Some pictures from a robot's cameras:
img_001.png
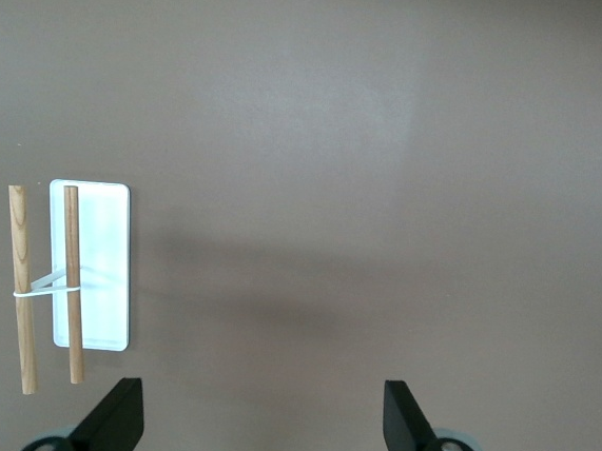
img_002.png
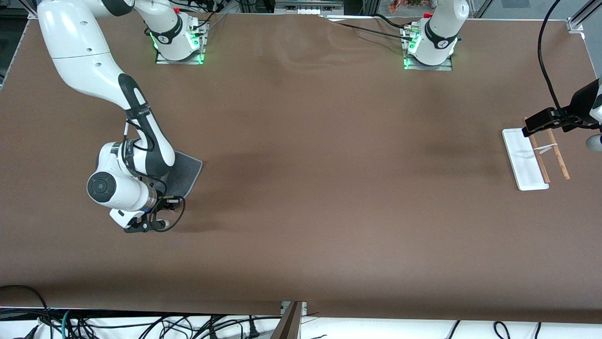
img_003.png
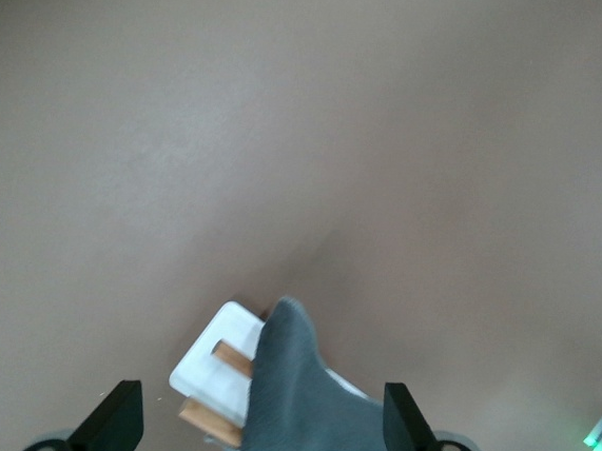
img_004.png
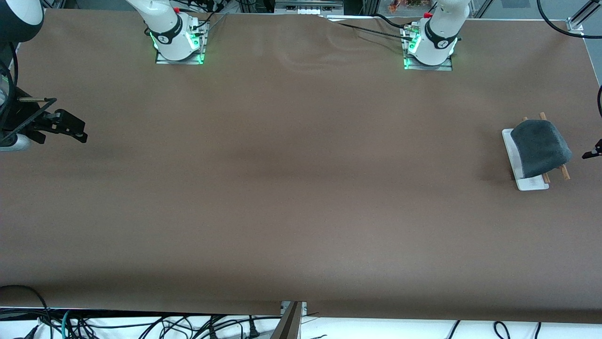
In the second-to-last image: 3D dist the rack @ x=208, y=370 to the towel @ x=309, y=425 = 14.5 cm
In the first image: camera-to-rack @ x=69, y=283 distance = 45.8 cm
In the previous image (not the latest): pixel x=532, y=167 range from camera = 51.8 cm
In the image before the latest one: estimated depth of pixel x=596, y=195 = 54.4 cm
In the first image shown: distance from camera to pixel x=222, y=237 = 55.9 cm
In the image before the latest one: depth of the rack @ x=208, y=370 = 41.4 cm
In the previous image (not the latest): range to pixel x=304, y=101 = 44.3 cm
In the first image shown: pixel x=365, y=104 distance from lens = 53.7 cm
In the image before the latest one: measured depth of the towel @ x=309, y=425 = 31.1 cm
